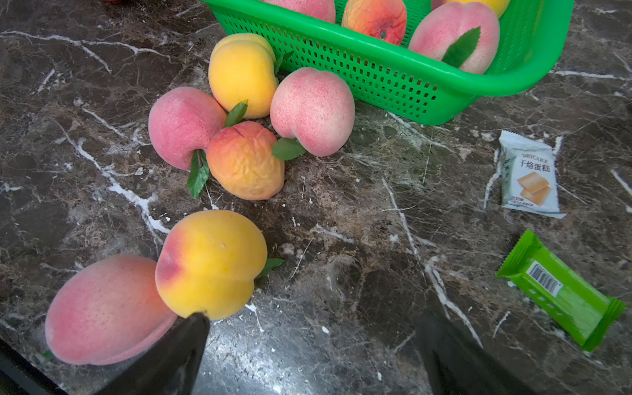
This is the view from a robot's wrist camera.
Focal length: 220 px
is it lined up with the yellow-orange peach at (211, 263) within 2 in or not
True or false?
False
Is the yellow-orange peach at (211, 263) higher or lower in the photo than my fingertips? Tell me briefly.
The yellow-orange peach at (211, 263) is higher in the photo.
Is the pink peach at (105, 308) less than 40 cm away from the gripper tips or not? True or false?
True
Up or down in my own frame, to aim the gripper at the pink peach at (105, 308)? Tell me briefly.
You'd move down.
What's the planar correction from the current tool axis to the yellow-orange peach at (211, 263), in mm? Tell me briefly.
You'd move 73 mm to the left and 21 mm down.
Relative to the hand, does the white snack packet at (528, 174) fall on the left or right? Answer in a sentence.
The white snack packet at (528, 174) lies to the gripper's right.
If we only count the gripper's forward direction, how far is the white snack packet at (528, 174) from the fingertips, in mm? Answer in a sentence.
The approach-axis offset between the TCP and the white snack packet at (528, 174) is 148 mm.
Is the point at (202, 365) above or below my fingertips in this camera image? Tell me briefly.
In the camera image, the point at (202, 365) is below the fingertips.
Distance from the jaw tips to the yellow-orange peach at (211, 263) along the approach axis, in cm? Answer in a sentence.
Projected onto the approach axis, the distance from the fingertips to the yellow-orange peach at (211, 263) comes to 5.5 cm.
